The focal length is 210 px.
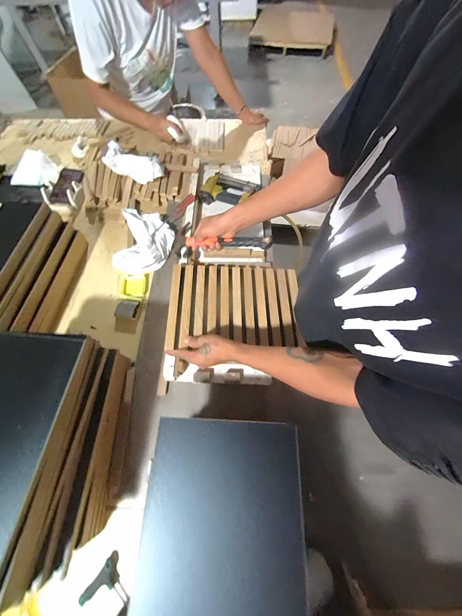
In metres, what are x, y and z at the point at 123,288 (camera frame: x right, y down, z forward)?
(-0.317, -0.058, 0.626)

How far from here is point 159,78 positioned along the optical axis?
870 millimetres

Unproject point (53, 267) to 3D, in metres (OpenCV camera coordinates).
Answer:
(-0.488, -0.110, 0.586)

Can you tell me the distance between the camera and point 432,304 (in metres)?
0.16

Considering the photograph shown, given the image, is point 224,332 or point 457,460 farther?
point 224,332

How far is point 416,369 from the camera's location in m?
0.19

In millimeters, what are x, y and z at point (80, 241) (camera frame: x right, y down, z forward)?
(-466, -206, 663)

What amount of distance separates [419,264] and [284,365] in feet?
0.79

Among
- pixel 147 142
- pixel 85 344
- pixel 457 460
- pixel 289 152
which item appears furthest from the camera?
pixel 289 152

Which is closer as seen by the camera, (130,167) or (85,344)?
(85,344)

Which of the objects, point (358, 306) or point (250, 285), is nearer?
point (358, 306)

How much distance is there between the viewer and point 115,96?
0.82 m

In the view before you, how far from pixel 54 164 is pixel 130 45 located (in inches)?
19.33

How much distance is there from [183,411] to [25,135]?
4.435 ft

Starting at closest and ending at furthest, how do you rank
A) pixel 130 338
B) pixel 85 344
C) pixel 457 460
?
pixel 457 460 → pixel 85 344 → pixel 130 338

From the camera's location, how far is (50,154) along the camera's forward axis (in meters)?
0.89

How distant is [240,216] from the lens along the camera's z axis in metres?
0.48

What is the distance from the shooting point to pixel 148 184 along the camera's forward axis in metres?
0.77

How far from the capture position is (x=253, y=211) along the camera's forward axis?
467mm

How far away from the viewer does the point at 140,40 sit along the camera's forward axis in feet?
2.43

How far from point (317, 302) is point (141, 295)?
0.49 meters

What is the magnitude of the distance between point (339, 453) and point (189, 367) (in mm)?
1201

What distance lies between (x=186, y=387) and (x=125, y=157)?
0.78m
